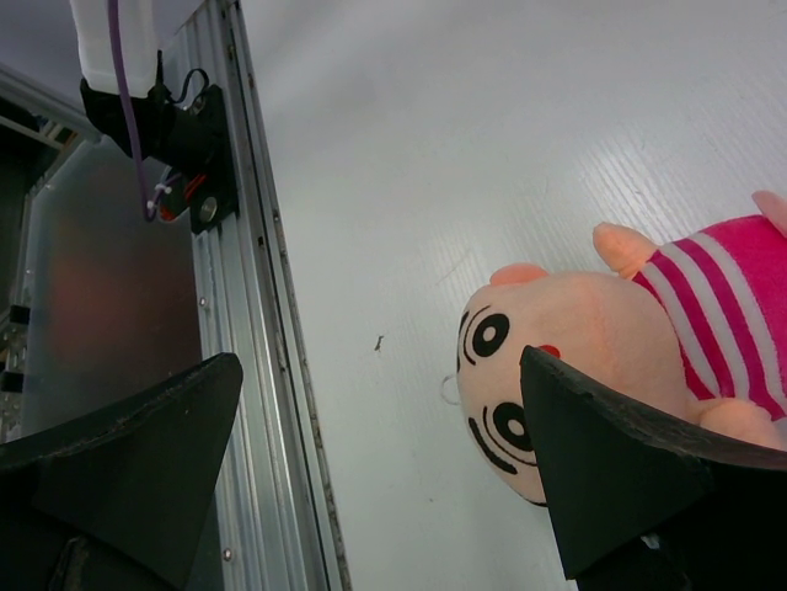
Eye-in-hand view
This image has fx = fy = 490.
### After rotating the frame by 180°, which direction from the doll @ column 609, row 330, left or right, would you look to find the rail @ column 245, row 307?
right

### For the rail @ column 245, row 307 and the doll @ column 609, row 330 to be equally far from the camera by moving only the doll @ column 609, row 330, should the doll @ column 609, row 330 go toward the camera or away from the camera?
away from the camera

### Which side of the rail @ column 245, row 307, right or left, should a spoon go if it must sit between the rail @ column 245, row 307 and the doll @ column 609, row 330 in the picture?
right

